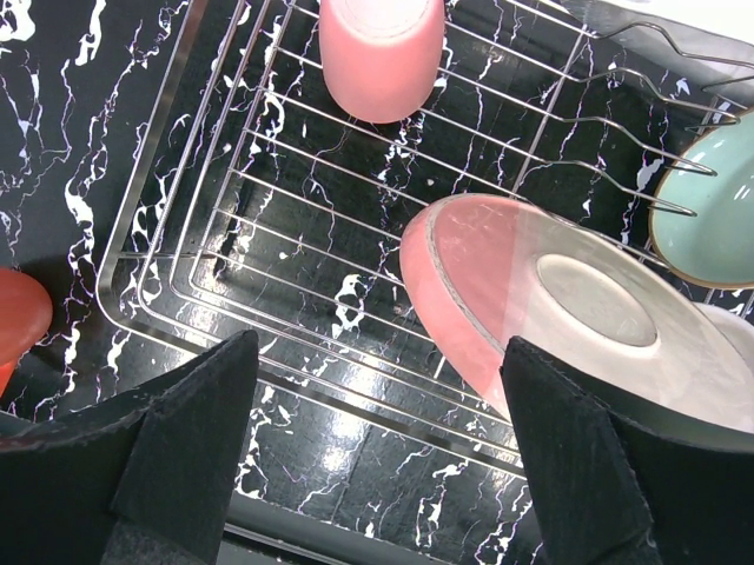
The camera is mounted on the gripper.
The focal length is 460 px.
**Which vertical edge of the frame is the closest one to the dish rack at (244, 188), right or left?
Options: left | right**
left

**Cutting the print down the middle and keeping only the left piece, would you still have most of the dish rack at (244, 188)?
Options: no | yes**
yes

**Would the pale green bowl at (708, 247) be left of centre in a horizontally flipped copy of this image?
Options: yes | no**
yes

